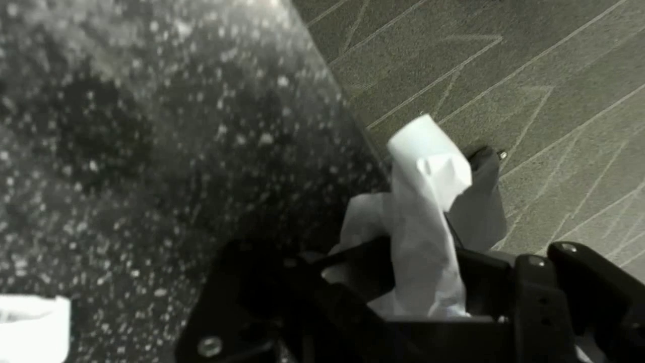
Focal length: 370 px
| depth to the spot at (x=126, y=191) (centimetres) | 12.6 |
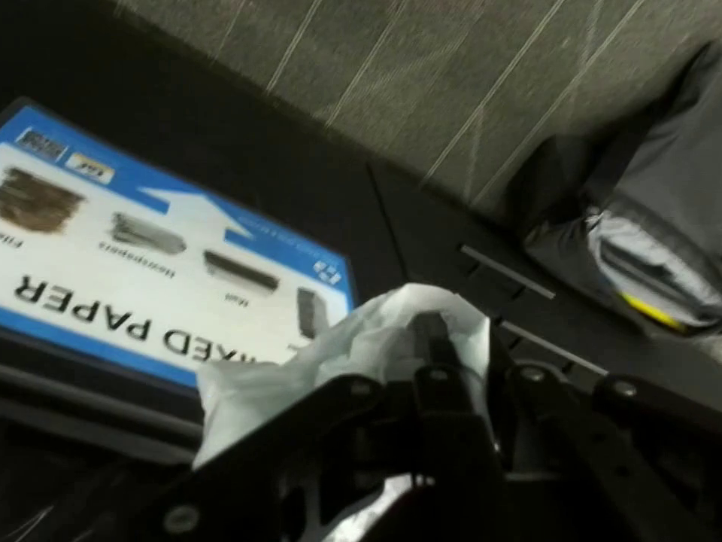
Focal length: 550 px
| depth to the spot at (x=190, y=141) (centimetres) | 52.8 |
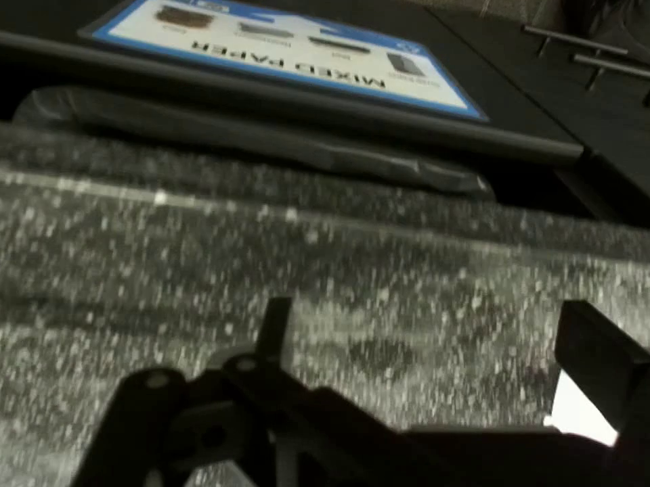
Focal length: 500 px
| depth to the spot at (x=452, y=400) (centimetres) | 25.2 |
